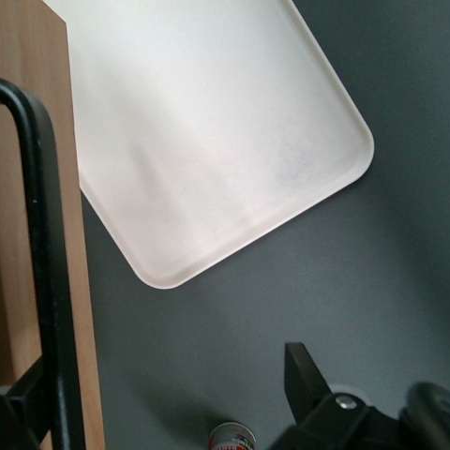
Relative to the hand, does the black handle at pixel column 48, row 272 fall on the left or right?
left
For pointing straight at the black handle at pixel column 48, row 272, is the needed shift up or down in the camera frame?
up
